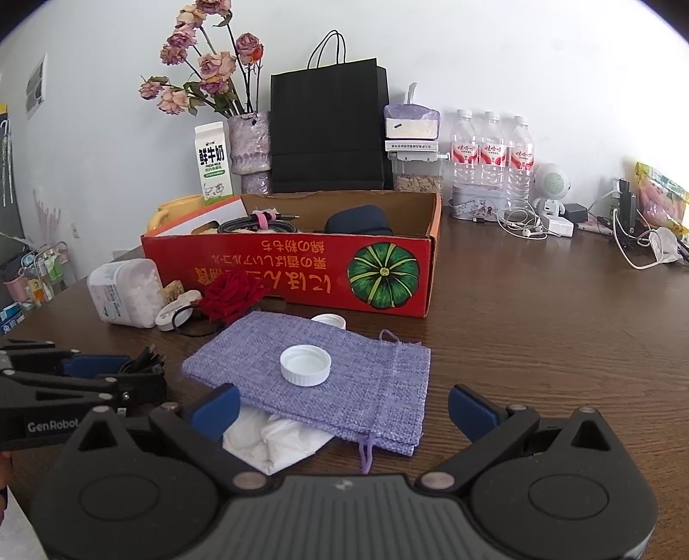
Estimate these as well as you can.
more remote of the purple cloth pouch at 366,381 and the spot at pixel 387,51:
The spot at pixel 387,51
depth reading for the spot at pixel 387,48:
53.9 centimeters
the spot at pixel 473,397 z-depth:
10.8 centimeters
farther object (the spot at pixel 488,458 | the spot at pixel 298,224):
The spot at pixel 298,224
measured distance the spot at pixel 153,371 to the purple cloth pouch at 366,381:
14.0 centimeters
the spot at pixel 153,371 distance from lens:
18.2 centimeters
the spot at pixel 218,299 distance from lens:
25.2 centimeters
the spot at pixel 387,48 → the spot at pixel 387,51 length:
0.7 centimeters
